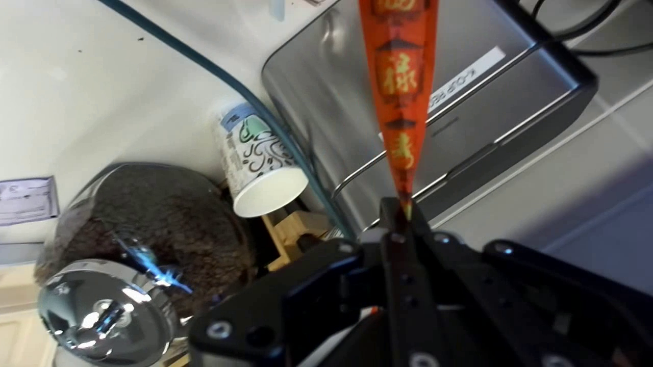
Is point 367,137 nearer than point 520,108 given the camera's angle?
No

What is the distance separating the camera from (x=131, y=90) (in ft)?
1.144

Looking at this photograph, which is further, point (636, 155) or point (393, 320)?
point (636, 155)

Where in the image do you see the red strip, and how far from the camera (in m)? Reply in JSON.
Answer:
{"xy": [400, 71], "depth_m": 0.134}

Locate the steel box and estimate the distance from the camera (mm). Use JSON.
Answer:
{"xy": [321, 92], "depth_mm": 367}

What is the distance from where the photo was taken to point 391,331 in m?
0.078

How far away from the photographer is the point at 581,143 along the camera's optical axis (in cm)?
50.4

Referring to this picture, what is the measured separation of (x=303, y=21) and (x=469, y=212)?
1.165ft

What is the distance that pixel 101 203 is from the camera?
1.190 feet

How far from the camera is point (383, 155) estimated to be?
33.1cm

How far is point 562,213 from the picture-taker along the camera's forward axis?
1.657 ft

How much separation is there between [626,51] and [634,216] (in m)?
0.208

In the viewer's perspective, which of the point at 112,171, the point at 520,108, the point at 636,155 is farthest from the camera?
the point at 636,155

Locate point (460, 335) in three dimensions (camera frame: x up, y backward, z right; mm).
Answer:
(-35, -86, 30)

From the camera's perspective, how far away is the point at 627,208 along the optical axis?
1.560 ft

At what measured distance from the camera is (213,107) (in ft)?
1.369

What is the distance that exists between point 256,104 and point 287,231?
209 mm

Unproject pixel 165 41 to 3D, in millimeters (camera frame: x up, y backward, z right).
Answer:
(110, -286, -125)

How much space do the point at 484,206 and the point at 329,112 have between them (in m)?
0.308
